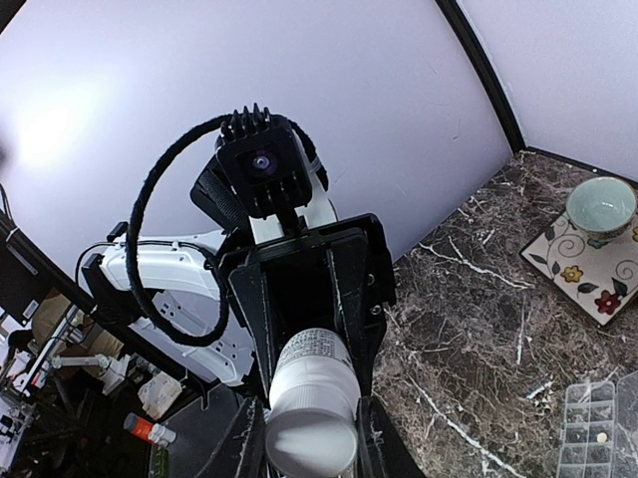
Depth to the point at (136, 39), please. Tell me briefly. -> Roughly 19.2 inches.
What's the camera's distance to the point at (53, 300)? Tell me briefly. -> Around 28.4 inches.
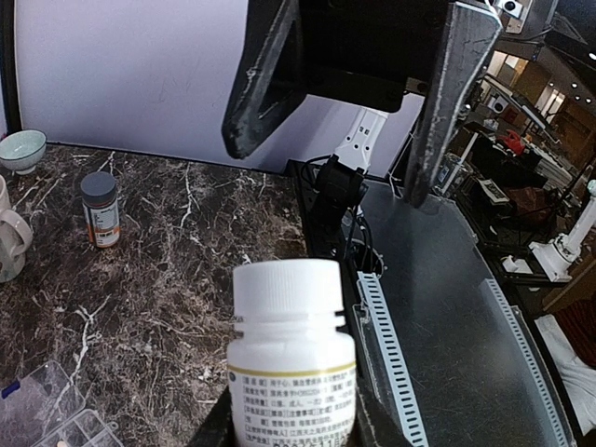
Depth to the point at (505, 423), please. Tell me briefly. -> Roughly 15.4 inches.
What's the camera's distance to the point at (399, 248)? Tell me briefly. -> Around 25.7 inches.
